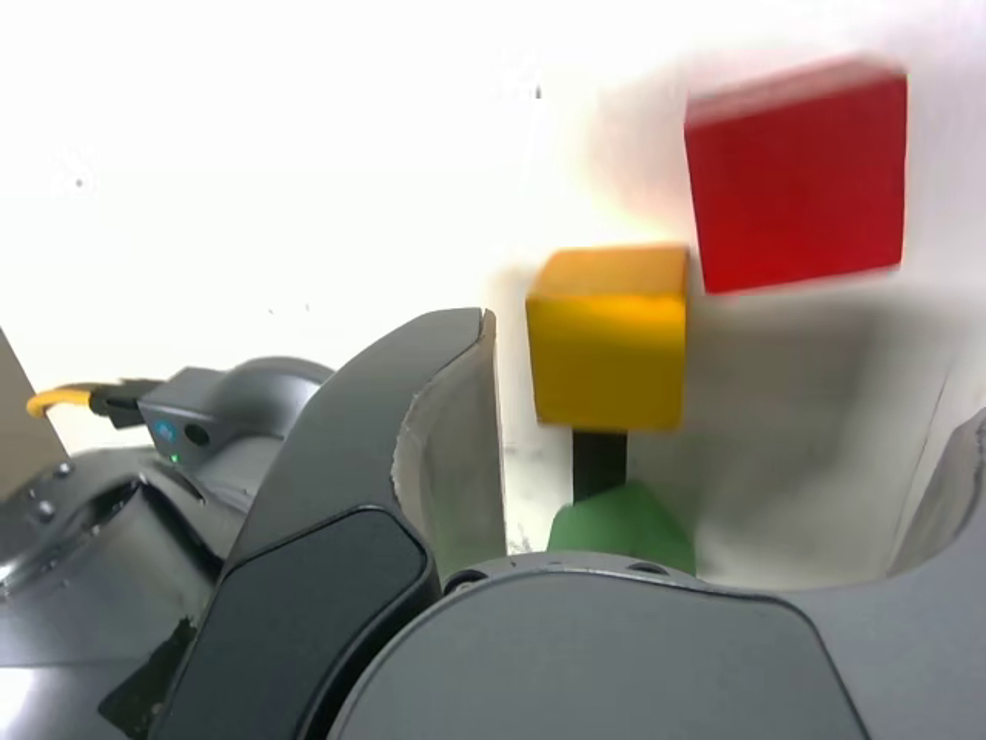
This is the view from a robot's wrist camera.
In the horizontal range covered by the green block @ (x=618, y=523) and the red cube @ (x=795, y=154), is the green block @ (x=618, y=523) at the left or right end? Left.
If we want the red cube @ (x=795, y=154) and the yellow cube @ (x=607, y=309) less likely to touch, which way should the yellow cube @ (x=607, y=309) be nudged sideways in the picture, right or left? Left.
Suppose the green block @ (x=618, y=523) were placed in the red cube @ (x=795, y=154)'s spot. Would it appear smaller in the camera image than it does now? No.
